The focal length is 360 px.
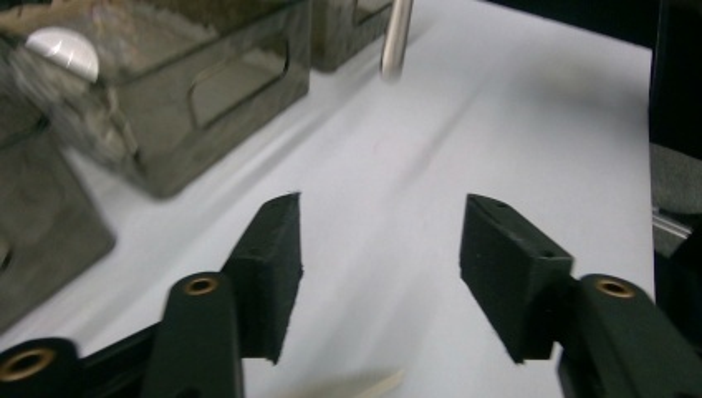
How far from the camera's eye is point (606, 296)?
0.204 ft

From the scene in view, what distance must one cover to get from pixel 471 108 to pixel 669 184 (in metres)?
1.29

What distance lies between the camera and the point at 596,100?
13.34 inches

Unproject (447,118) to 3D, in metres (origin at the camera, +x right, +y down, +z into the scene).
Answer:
(0.079, -0.066, 0.293)

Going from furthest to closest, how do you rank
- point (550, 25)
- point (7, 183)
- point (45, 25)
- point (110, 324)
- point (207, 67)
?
point (550, 25) > point (45, 25) > point (207, 67) > point (110, 324) > point (7, 183)

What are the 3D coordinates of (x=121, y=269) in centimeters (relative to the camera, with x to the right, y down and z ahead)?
(-11.4, 3.5, 17.8)

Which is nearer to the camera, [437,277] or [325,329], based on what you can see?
[325,329]

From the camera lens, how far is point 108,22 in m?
0.33

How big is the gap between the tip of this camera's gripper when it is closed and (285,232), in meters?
0.04

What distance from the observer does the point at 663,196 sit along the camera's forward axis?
113.9 centimetres

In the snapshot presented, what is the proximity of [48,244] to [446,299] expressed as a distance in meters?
0.18

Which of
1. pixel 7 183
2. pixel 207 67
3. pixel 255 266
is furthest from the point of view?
pixel 207 67

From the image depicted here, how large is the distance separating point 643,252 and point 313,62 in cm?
27.8

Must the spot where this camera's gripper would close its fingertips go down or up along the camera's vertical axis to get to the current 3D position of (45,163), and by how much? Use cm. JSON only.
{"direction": "up", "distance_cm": 2.1}

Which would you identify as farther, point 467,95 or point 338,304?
point 467,95

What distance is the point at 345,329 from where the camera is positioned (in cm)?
17.2

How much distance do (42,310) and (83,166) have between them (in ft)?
0.30

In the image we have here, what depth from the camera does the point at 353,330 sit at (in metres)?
0.17

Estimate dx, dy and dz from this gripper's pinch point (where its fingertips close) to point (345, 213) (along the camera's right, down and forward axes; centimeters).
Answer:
(-1.3, 0.1, 10.4)

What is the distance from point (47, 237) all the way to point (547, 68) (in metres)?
0.42

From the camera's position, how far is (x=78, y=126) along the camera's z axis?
7.65 inches

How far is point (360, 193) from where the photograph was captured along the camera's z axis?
229 mm

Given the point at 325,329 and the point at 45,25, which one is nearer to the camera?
the point at 325,329

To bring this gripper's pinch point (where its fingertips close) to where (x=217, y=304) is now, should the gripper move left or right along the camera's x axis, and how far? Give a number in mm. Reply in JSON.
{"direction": "left", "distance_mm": 32}

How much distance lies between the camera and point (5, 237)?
5.27 inches

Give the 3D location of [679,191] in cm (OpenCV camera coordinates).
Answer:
(106.9, -2.5, 116.0)

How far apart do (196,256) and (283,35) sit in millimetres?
143
